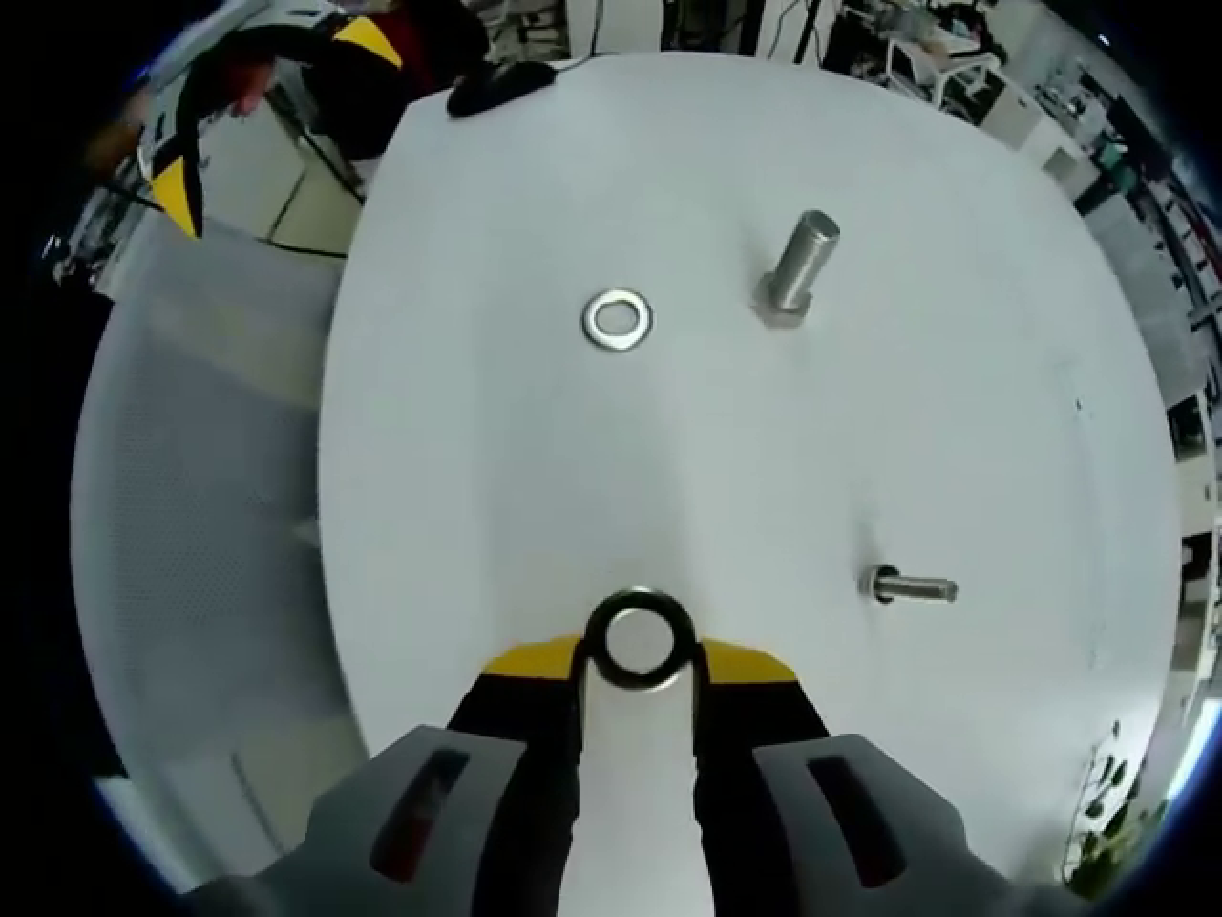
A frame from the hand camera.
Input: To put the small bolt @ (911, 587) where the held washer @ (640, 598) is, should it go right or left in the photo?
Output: left
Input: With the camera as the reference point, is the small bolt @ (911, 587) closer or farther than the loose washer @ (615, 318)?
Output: closer
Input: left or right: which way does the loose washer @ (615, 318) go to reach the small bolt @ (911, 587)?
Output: right
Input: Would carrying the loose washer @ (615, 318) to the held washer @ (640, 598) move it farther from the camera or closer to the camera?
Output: closer
